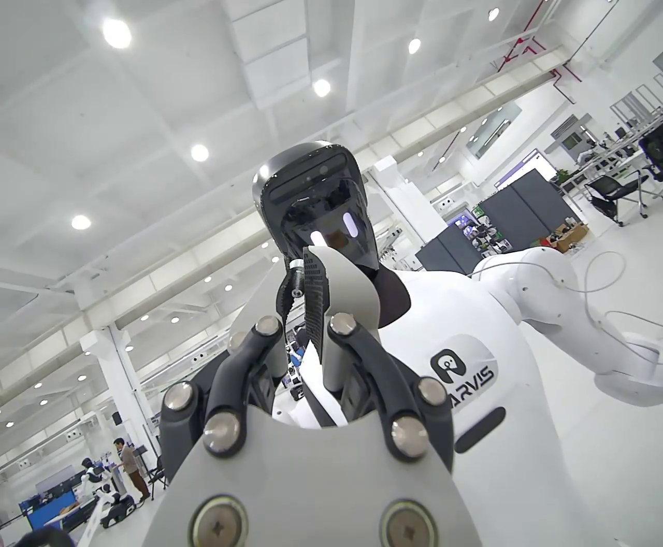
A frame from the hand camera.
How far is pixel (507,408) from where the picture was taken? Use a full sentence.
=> The camera is separated from pixel (507,408) by 0.8 ft.
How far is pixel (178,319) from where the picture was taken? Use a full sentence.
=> The camera is separated from pixel (178,319) by 19.0 ft.
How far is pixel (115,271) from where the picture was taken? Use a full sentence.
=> The camera is separated from pixel (115,271) by 13.7 ft.
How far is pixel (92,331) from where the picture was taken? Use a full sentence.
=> The camera is separated from pixel (92,331) by 13.7 ft.
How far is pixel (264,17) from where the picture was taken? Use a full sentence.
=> The camera is separated from pixel (264,17) by 7.5 ft.
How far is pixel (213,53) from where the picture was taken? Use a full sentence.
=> The camera is separated from pixel (213,53) by 7.9 ft.
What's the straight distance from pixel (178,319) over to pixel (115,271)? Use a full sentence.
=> The actual distance between pixel (178,319) and pixel (115,271) is close to 6.5 ft.
